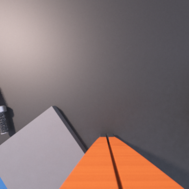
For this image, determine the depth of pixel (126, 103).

~162 mm

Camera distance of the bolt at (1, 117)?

~173 mm

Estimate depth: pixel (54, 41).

~175 mm

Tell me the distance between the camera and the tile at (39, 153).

~165 mm

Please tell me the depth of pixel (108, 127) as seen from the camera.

~164 mm

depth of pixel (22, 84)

~179 mm

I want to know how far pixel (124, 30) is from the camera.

~164 mm

